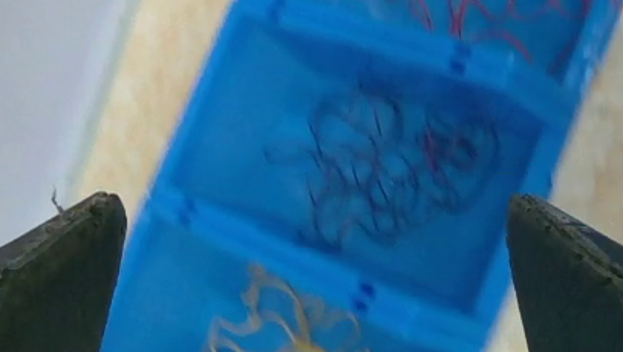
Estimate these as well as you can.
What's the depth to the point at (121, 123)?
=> 63.0 cm
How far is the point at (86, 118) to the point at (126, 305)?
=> 26.0 cm
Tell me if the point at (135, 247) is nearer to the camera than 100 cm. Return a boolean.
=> True
